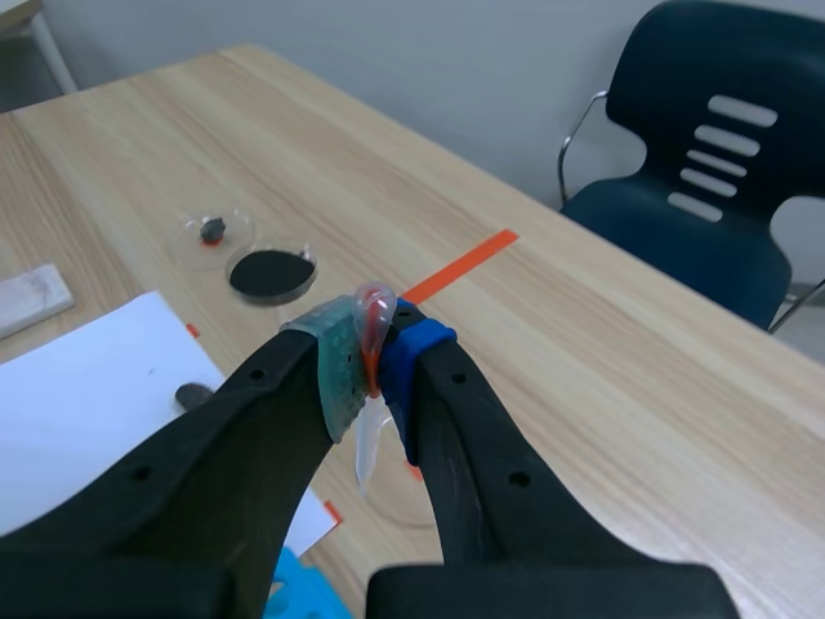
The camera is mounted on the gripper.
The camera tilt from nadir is 41°.
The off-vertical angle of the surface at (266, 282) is 86°.
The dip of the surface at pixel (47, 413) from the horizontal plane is 1°.
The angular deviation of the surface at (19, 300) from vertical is 88°.
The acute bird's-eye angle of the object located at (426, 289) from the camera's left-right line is 41°.
